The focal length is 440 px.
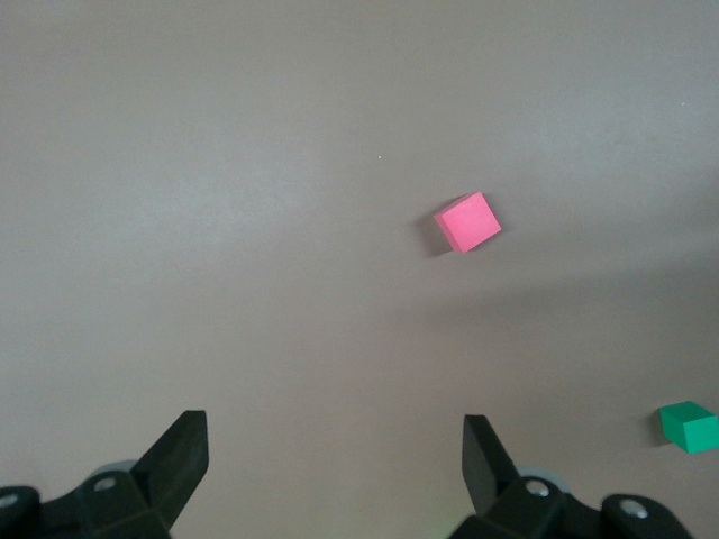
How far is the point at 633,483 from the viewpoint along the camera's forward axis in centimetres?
68.3

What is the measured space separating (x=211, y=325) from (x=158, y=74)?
361 mm

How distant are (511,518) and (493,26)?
0.656 m

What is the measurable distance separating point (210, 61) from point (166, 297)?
0.341 meters

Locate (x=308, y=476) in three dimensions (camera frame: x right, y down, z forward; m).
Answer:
(-0.086, 0.318, 0.680)

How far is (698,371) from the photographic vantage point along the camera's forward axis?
2.166 feet

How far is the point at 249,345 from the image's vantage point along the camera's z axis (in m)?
0.652

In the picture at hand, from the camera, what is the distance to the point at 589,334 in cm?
65.2

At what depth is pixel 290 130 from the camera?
24.08 inches

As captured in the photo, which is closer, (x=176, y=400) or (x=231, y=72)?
(x=231, y=72)

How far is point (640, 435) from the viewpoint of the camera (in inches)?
26.50

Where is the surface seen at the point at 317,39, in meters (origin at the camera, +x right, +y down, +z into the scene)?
(-0.063, -0.323, 0.596)

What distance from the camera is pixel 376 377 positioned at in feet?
2.163

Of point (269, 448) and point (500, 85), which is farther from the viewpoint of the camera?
point (269, 448)

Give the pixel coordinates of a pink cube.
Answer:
[469,221]

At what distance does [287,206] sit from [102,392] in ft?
1.322

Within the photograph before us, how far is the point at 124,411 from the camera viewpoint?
66.4cm

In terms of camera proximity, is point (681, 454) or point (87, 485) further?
point (681, 454)
